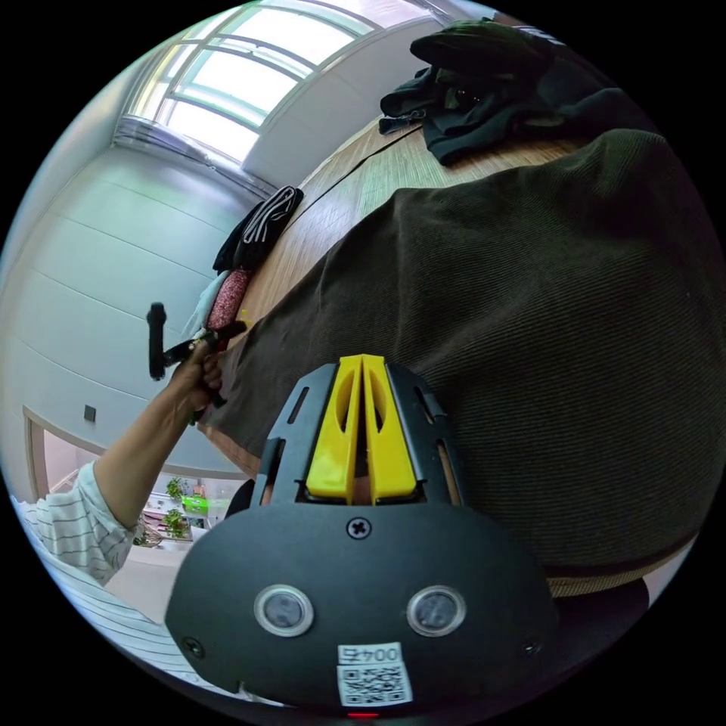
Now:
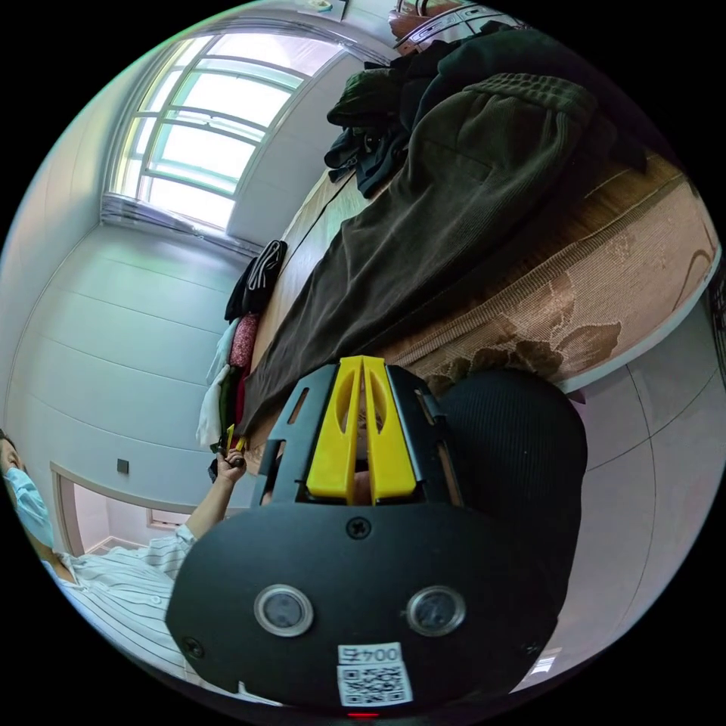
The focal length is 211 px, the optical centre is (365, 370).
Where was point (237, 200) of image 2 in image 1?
[262, 134]
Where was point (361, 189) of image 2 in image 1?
[433, 150]
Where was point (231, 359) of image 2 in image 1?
[210, 321]
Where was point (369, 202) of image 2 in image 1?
[451, 174]
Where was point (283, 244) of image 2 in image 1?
[299, 193]
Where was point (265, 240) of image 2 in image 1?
[281, 182]
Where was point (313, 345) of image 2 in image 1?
hidden
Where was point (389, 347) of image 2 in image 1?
hidden
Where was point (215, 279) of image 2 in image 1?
[218, 215]
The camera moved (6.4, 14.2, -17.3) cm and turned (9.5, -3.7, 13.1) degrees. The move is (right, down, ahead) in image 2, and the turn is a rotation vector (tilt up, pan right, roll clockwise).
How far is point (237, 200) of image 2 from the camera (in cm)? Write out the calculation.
In image 1: (262, 134)
Lens distortion: too large to triangulate
Depth: about 177.2 cm
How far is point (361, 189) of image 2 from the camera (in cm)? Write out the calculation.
In image 1: (433, 150)
Lens distortion: too large to triangulate
Depth: about 47.0 cm
